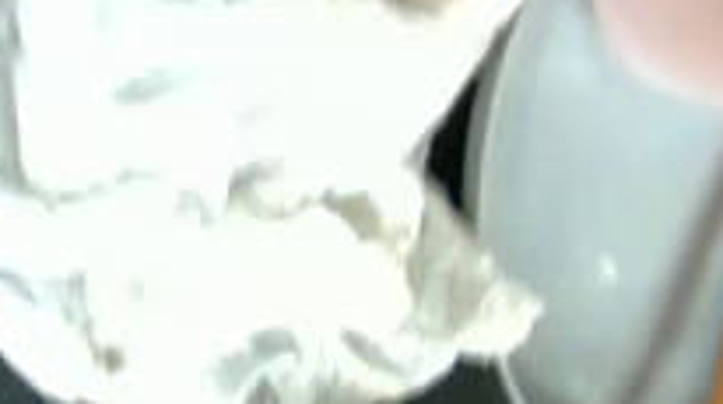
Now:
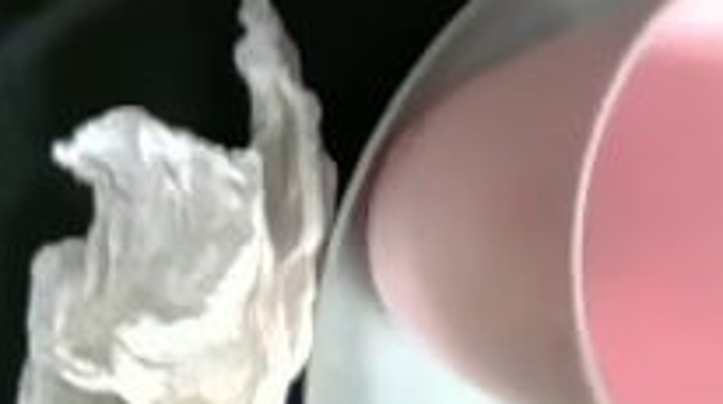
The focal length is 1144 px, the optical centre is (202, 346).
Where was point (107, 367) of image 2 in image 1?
out of view
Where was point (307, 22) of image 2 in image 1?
out of view
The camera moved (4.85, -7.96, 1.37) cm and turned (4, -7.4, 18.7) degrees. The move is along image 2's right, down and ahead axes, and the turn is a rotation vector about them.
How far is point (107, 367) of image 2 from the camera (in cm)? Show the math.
Match in image 1: out of view, so can't triangulate
Depth ≈ 18.6 cm
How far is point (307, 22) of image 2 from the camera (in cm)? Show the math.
Match in image 1: out of view, so can't triangulate
Depth ≈ 21.2 cm
